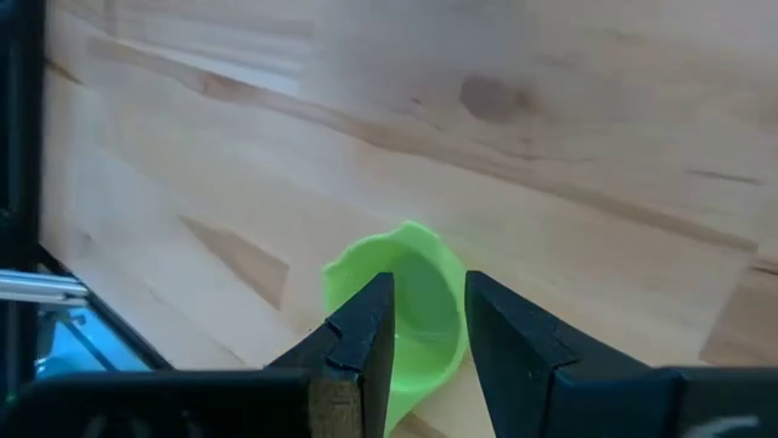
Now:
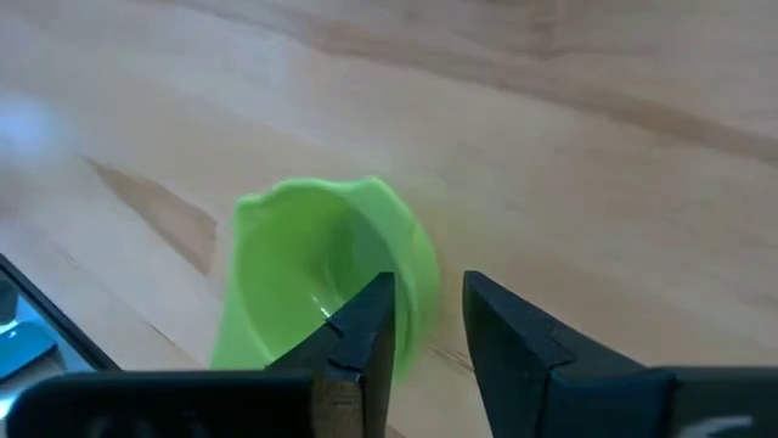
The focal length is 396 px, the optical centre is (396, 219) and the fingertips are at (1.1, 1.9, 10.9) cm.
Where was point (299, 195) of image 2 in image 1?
[366, 249]
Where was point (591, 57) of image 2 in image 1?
[561, 163]
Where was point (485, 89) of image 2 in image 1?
[492, 178]
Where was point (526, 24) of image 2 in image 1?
[516, 139]
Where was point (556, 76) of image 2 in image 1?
[538, 173]
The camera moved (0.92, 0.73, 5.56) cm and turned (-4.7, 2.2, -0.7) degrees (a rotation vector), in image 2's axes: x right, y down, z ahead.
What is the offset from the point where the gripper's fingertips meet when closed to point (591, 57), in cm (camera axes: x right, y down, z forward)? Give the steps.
In image 1: (561, 163)
Lens distortion: small
Corrected for the turn = (561, 163) rotated by (4.7, -2.2, 0.7) degrees = (547, 132)
Parallax in y = 132 - 57 = 75 px
Pixels from centre = 132 - 219 = -87 px
Depth = (focal length * move down - pixels from centre * move ahead) / parallax = (396 * 0.73 - (-87) * 5.56) / 75 = (289.08 - (-483.72)) / 75 = 772.8 / 75 = 10.3 cm
Right of the camera = (x - centre x) * depth / focal length = (591 - 396) * 10.3 / 396 = 5.1 cm
Down from the camera = (y - centre y) * depth / focal length = (57 - 219) * 10.3 / 396 = -4.2 cm
Offset = (right, down, depth) - fingertips = (5.1, -4.2, 10.3) - (1.1, 1.9, 10.9) = (4.0, -6.1, -0.6) cm
Between the fingers? no
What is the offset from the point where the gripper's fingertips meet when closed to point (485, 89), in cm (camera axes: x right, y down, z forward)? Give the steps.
In image 1: (492, 178)
Lens distortion: small
Corrected for the turn = (492, 178) rotated by (4.7, -2.2, 0.7) degrees = (478, 146)
Parallax in y = 146 - 89 = 57 px
Pixels from centre = 146 - 219 = -73 px
Depth = (focal length * move down - pixels from centre * move ahead) / parallax = (396 * 0.73 - (-73) * 5.56) / 57 = (289.08 - (-405.88)) / 57 = 694.96 / 57 = 12.2 cm
Right of the camera = (x - centre x) * depth / focal length = (485 - 396) * 12.2 / 396 = 2.7 cm
Down from the camera = (y - centre y) * depth / focal length = (89 - 219) * 12.2 / 396 = -4.0 cm
Offset = (right, down, depth) - fingertips = (2.7, -4.0, 12.2) - (1.1, 1.9, 10.9) = (1.6, -5.9, 1.3) cm
Between the fingers? no
